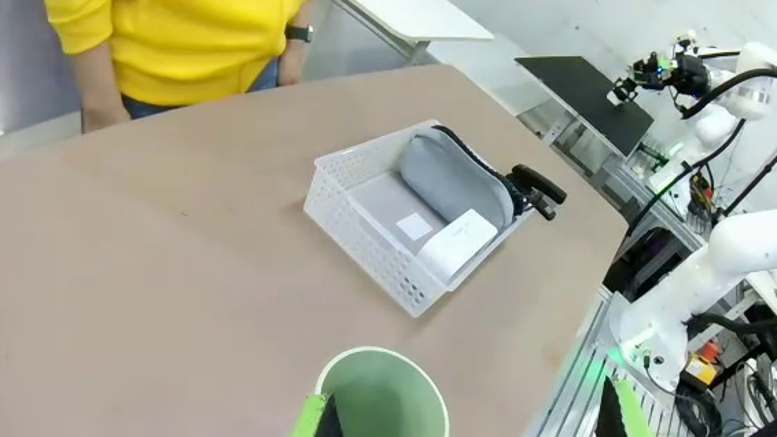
Q1. Reading the image line by line, starting at the top like a page of text, which of the grey pouch or the pale green cup comes later?
A1. the pale green cup

Q2. If depth keying removed only the more distant of the grey pouch and the pale green cup, would the pale green cup stay in the picture?
A2. yes

